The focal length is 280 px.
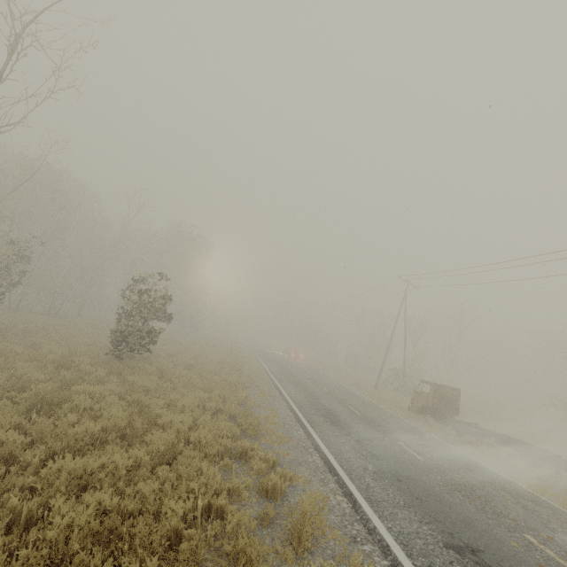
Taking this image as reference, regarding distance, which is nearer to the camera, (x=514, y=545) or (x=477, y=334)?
(x=514, y=545)

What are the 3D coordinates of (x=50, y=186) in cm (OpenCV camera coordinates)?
(-2087, -867, 2534)

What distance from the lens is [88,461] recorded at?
546 centimetres

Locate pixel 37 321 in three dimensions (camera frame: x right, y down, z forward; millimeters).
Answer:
(-17804, 2727, 20531)

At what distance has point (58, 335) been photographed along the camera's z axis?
16359mm

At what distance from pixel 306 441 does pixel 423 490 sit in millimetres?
3647

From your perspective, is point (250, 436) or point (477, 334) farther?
point (477, 334)

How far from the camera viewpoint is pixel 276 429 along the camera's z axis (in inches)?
406

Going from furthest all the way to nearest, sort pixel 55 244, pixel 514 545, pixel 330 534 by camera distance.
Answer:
pixel 55 244
pixel 514 545
pixel 330 534

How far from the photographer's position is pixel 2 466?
4945 mm

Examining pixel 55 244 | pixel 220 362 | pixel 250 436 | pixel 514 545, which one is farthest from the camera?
pixel 55 244

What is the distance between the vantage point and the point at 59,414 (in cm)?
711

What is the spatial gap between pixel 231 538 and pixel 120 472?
7.62 feet

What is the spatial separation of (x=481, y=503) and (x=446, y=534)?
2.60m

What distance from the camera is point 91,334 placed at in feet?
62.4

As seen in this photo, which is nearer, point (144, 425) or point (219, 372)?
point (144, 425)

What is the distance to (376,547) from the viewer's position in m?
5.14

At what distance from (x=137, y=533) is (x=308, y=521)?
261cm

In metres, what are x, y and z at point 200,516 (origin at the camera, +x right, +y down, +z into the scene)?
(-1.47, 4.11, 5.02)

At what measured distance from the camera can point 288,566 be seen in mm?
4305
